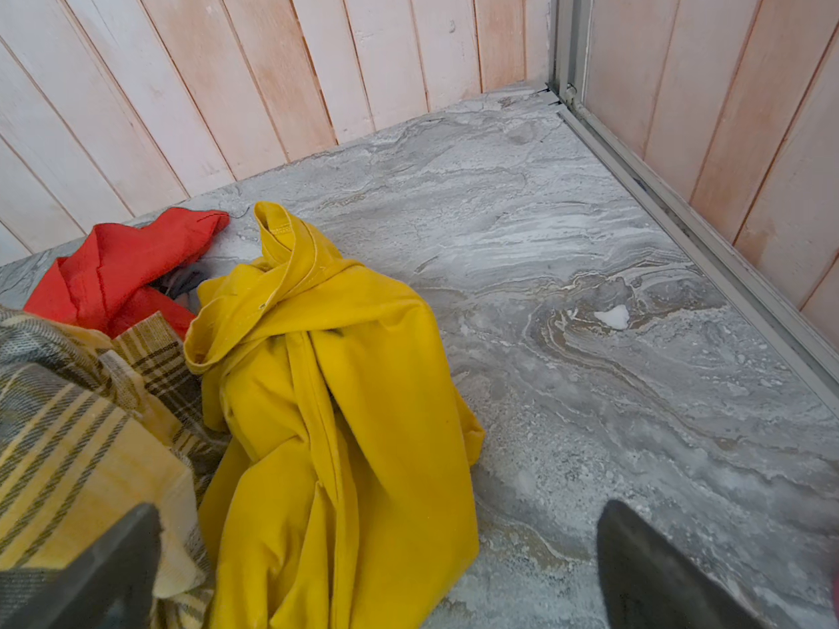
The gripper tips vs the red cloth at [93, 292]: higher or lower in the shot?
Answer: Lower
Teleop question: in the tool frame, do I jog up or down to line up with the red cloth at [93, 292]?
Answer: Down
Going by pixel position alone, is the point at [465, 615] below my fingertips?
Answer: Yes
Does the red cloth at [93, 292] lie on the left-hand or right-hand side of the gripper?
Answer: Left
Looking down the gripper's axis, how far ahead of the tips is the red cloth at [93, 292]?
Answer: 25.6cm
